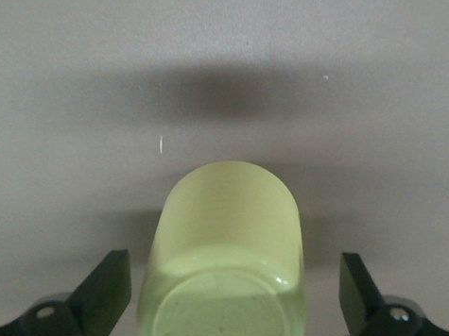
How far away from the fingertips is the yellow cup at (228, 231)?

about 4.5 cm

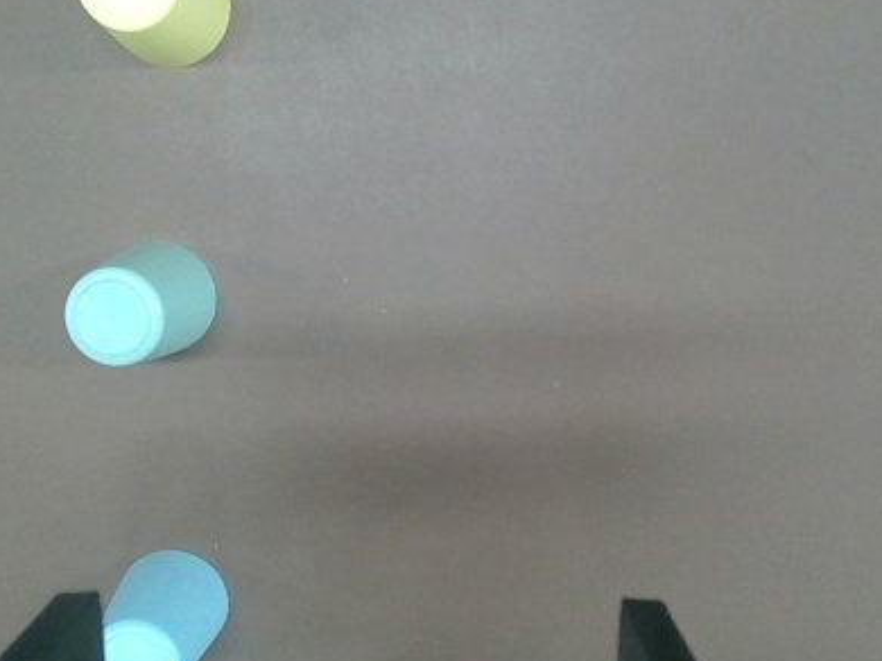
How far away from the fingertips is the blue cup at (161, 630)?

about 40.3 cm

